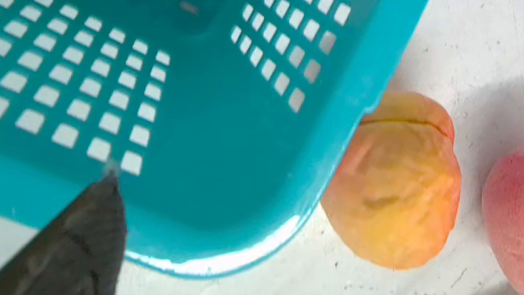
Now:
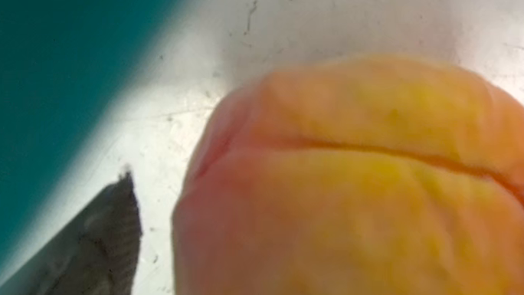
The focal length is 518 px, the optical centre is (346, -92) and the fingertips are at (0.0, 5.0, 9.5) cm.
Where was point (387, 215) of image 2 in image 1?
[397, 137]
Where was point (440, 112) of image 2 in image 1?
[409, 106]
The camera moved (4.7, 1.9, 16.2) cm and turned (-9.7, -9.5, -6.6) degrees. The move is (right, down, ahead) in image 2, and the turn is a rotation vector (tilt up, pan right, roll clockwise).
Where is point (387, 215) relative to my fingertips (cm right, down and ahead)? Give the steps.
Match in image 1: (397, 137)
Lens distortion: small, but non-square pixels can throw off triangulation
Estimated depth ≈ 7.4 cm
Right of the camera ≈ 0.6 cm
Down from the camera ≈ 4.1 cm
From the fingertips = (right, down, depth) − fingertips = (0.6, 4.1, 7.4) − (0.0, 5.0, 9.5) = (0.6, -0.9, -2.1) cm
Is that point where the fingertips would close? maybe
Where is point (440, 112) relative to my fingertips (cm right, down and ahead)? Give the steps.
Match in image 1: (409, 106)
Lens distortion: small, but non-square pixels can throw off triangulation
Estimated depth ≈ 8.7 cm
Right of the camera ≈ 1.6 cm
Down from the camera ≈ 3.2 cm
From the fingertips = (right, down, depth) − fingertips = (1.6, 3.2, 8.7) − (0.0, 5.0, 9.5) = (1.6, -1.8, -0.8) cm
Is that point where the fingertips would close? no
